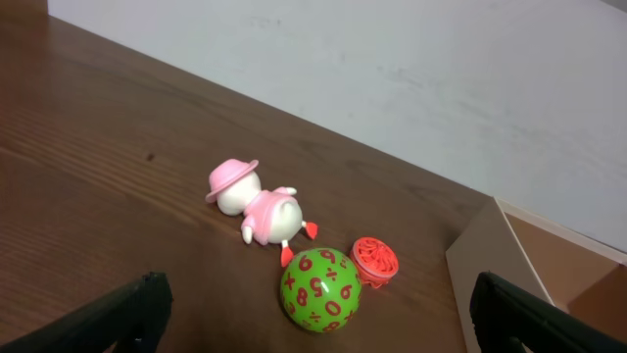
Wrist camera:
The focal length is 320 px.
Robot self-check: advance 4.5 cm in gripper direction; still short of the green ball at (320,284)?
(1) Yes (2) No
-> 1
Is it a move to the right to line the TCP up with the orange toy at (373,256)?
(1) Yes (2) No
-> 1
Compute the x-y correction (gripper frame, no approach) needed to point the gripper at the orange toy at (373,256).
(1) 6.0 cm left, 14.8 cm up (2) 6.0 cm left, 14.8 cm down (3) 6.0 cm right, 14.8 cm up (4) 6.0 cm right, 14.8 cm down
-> 4
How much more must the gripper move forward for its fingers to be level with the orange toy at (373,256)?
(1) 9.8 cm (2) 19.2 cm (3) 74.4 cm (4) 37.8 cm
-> 2
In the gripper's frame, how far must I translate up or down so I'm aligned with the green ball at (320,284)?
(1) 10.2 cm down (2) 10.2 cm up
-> 1
